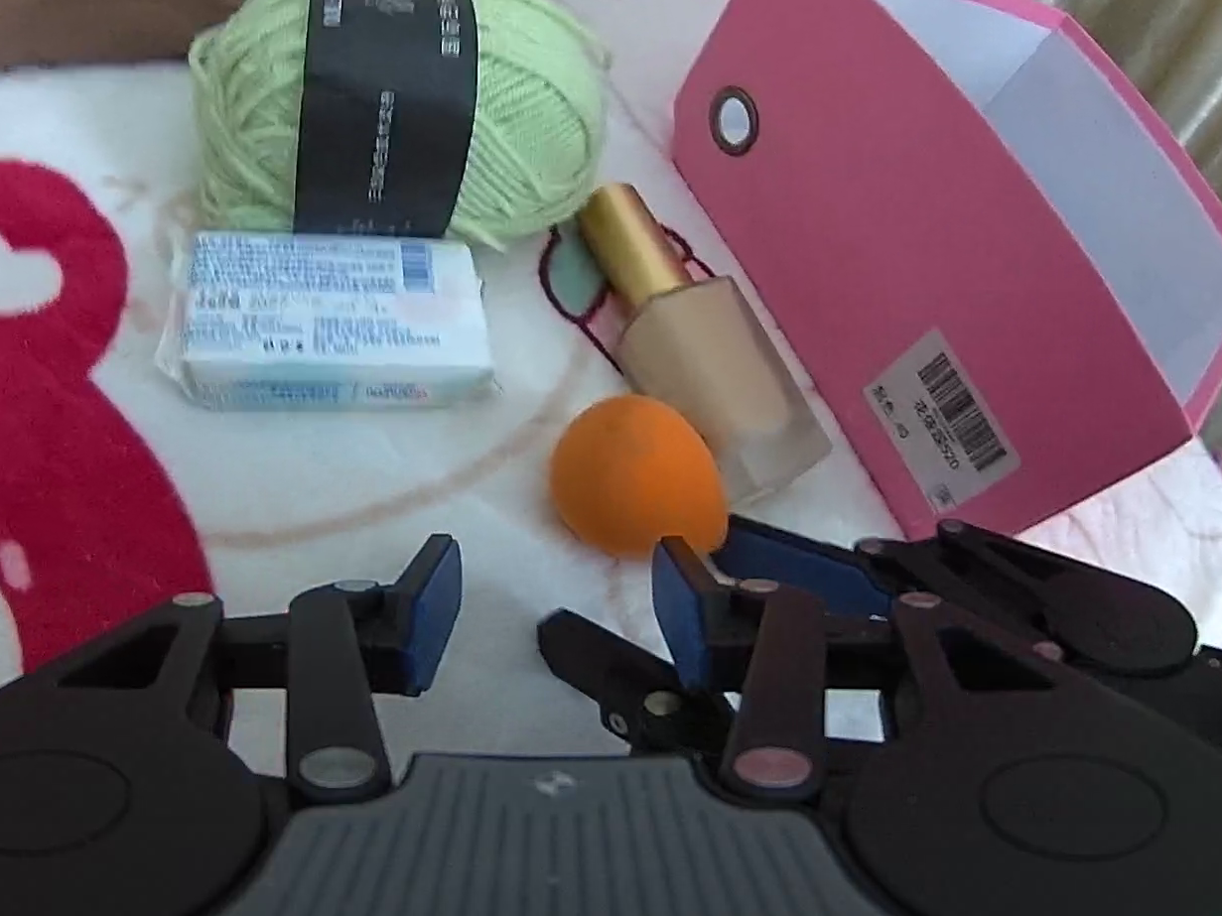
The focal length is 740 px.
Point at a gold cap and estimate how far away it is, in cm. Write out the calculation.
Pixel: (629, 244)
Opposite edges: (598, 262), (659, 226)
Size in pixels = sqrt((659 - 598)^2 + (262 - 226)^2) = 71 px
True size ≈ 2.3 cm
Distance from the camera = focal length * true size / size in pixels = 740 * 2.3 / 71 = 24.0 cm
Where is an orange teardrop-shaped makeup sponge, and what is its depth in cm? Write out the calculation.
Pixel: (634, 477)
Opposite edges: (549, 483), (718, 469)
Size in pixels = sqrt((718 - 549)^2 + (483 - 469)^2) = 170 px
True size ≈ 4.3 cm
Distance from the camera = focal length * true size / size in pixels = 740 * 4.3 / 170 = 18.7 cm
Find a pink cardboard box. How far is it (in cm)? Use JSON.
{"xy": [1004, 276], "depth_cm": 17.4}
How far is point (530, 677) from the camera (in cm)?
16.8
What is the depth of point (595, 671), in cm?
15.2
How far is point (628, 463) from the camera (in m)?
0.176
